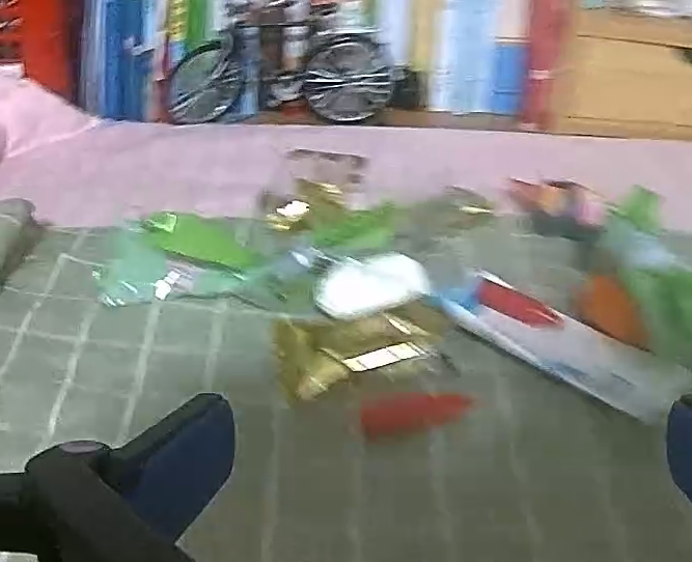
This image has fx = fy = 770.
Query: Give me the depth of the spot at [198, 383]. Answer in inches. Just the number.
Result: 12.4
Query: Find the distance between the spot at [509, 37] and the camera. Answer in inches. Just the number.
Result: 22.3
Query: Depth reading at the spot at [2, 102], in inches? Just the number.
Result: 19.7
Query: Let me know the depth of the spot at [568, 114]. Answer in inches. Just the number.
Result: 22.4
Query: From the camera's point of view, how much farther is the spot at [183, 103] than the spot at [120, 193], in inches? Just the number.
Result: 3.6
